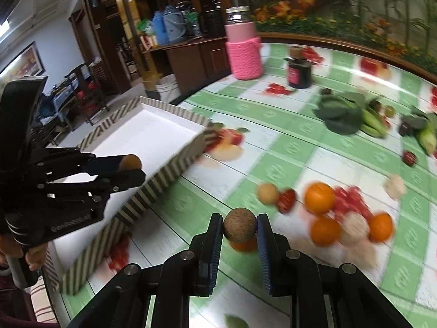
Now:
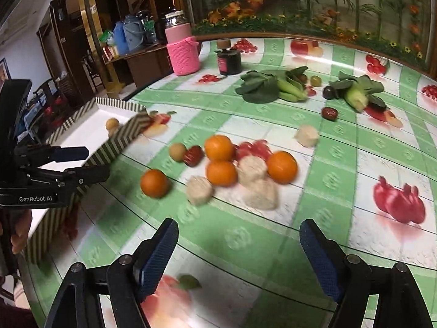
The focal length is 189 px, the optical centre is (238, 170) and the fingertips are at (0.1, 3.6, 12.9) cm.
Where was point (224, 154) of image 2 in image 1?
[327, 207]
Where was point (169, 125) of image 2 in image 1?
[244, 147]
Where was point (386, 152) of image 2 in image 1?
out of view
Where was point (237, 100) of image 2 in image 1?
[318, 126]
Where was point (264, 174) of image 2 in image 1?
[366, 235]
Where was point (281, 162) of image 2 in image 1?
[384, 226]
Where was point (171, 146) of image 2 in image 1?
[260, 186]
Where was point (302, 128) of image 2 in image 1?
[393, 179]
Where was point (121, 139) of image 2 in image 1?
[184, 160]
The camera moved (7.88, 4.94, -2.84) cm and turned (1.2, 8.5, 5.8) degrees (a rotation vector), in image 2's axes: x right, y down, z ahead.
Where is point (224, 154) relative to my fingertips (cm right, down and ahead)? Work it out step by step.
Same point in image 1: (327, 207)
Lens distortion: too large to triangulate
Depth by eye ≈ 20.5 cm
Right of the camera = (x - centre x) * depth / focal length = (224 - 238) * 20.5 / 189 = -1.5 cm
Down from the camera = (y - centre y) * depth / focal length = (154 - 170) * 20.5 / 189 = -1.7 cm
Offset = (right, down, depth) - fingertips = (-1.5, -1.7, 20.5) - (0.1, 3.6, 12.9) = (-1.6, -5.3, 7.6) cm
Is that point where the fingertips would close? no
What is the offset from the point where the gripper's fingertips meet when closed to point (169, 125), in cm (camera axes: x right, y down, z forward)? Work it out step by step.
Same point in image 1: (244, 147)
Lens distortion: too large to triangulate
Depth by eye ≈ 29.1 cm
Right of the camera ≈ -11.3 cm
Down from the camera ≈ -7.5 cm
Offset = (right, down, depth) - fingertips = (-11.3, -7.5, 29.1) - (0.1, 3.6, 12.9) = (-11.4, -11.1, 16.2) cm
Is that point where the fingertips would close? no
